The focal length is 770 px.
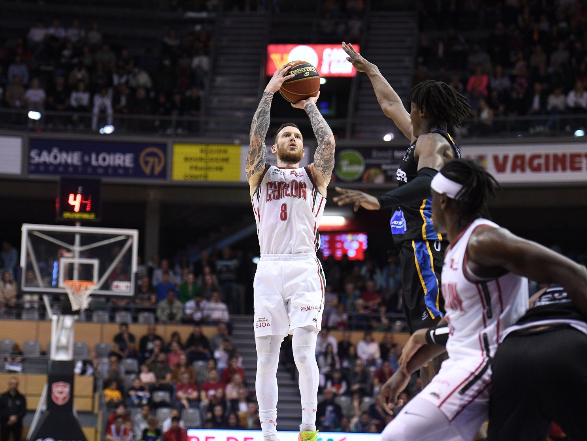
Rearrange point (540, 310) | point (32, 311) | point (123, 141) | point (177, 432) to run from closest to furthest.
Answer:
point (540, 310)
point (177, 432)
point (32, 311)
point (123, 141)

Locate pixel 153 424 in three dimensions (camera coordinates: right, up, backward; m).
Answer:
(-2.46, -3.58, -13.46)

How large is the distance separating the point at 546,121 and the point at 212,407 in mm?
11486

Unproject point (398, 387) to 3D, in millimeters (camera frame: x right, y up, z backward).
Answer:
(569, -905, -4195)

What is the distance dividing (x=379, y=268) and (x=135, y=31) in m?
12.2

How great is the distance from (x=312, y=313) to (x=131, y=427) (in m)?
9.11

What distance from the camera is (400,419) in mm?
3674

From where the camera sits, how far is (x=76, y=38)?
24.4 m

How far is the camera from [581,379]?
3322 millimetres

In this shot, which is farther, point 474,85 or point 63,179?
point 474,85

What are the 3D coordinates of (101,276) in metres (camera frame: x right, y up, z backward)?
(-3.65, -1.07, -14.58)

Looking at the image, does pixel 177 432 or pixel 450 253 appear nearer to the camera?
pixel 450 253

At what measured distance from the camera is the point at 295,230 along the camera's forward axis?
20.0 feet

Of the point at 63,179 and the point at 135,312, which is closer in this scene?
the point at 63,179

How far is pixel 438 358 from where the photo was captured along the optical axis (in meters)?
5.43

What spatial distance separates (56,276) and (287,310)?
9123 mm

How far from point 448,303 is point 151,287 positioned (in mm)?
16190

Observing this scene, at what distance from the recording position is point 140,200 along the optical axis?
2323cm

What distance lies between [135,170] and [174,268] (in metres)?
2.92

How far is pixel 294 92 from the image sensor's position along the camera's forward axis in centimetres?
626

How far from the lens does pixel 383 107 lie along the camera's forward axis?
6327mm

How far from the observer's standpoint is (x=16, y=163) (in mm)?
20444

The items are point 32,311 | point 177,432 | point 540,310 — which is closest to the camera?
point 540,310
